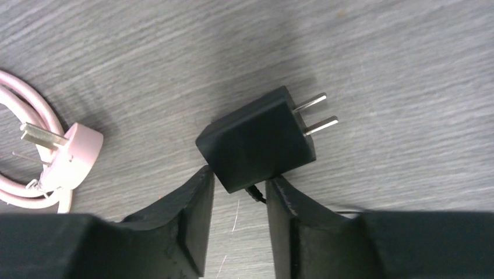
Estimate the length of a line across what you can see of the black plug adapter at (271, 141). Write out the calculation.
Real span ≈ 3.8 cm
Endpoints: (252, 102), (286, 171)
Span in the image = √((286 - 252)² + (171 - 102)²) = 77 px
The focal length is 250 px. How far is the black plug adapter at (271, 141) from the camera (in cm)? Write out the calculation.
Depth = focal length × real span / span in the image = 250 × 3.8 / 77 = 12.3 cm
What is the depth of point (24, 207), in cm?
20.2
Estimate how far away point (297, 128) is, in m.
0.113
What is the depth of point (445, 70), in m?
0.114
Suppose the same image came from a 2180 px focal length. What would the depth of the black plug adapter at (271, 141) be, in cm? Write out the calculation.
Depth = focal length × real span / span in the image = 2180 × 3.8 / 77 = 107.6 cm
